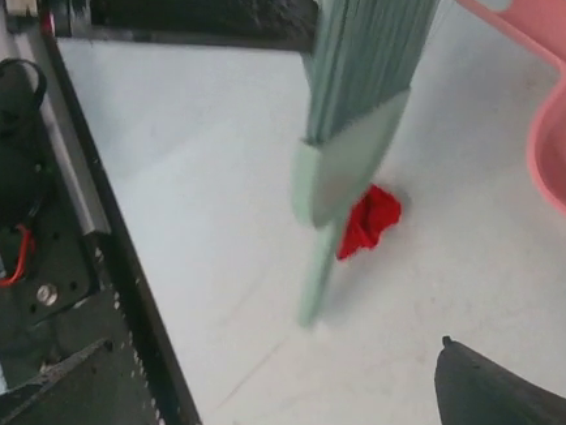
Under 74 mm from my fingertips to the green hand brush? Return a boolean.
False
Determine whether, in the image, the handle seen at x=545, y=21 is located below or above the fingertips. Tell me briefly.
In the image, the handle seen at x=545, y=21 is above the fingertips.
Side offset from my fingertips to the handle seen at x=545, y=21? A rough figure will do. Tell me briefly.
Just about 132 mm to the right.
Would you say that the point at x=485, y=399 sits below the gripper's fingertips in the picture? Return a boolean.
True.
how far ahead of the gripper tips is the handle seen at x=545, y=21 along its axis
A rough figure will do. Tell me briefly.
Approximately 195 mm.
